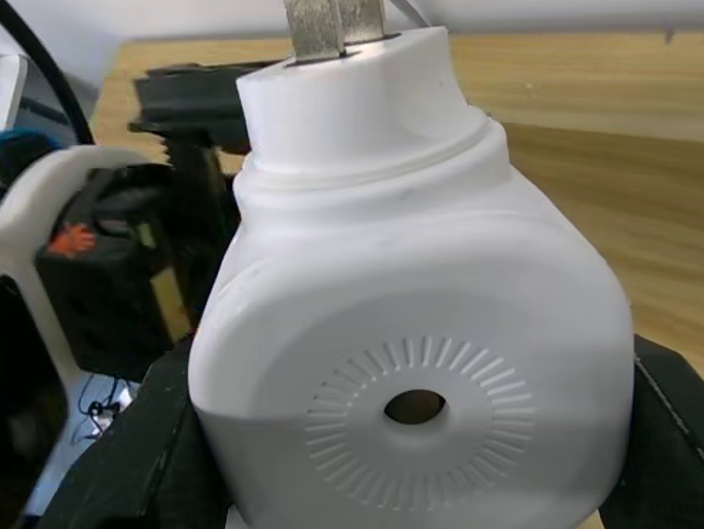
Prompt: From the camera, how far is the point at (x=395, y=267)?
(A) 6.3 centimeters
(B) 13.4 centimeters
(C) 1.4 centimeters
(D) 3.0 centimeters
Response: (A) 6.3 centimeters

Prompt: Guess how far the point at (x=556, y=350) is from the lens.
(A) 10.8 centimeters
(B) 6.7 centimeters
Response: (B) 6.7 centimeters

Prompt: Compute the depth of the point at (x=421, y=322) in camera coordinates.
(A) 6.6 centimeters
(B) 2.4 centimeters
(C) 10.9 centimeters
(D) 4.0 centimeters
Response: (A) 6.6 centimeters

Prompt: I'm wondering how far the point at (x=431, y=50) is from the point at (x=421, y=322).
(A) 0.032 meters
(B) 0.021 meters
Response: (A) 0.032 meters

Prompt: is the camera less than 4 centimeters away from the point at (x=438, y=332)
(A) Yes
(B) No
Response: (B) No

